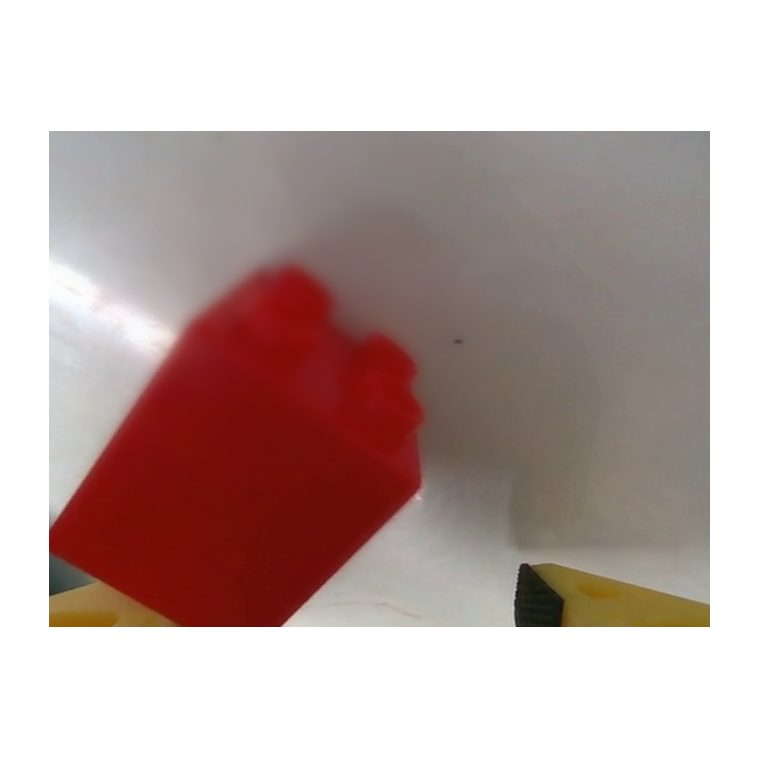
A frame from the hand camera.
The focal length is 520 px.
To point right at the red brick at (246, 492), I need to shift 1.5 centimetres left and 3.7 centimetres up.
